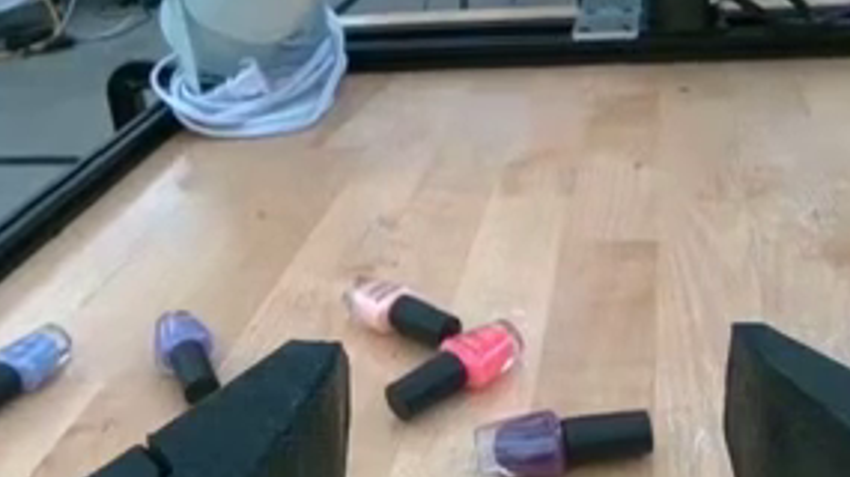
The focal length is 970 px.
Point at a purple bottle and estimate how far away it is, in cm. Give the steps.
Location: (532, 445)
Endpoints: (478, 445), (651, 445)
Span in pixels = 651 − 478 = 173 px
Physical span ≈ 6.2 cm
Distance = focal length × physical span / span in pixels = 970 × 6.2 / 173 = 34.8 cm
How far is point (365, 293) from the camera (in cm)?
45.8
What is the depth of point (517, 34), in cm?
79.5
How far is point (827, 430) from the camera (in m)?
0.081
